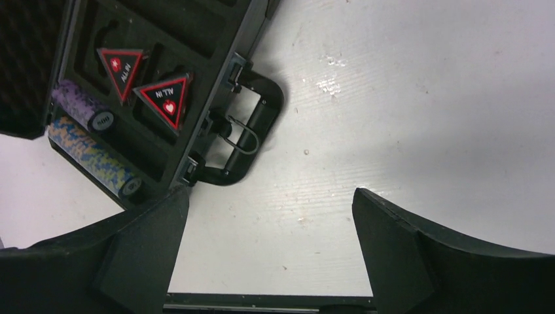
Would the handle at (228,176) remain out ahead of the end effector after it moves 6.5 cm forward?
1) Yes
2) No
1
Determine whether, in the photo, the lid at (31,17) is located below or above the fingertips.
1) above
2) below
1
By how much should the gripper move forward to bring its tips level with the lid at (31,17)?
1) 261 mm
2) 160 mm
1
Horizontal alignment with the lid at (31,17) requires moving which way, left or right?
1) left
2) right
1
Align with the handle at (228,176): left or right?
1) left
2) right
1
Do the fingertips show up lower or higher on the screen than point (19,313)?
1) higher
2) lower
1
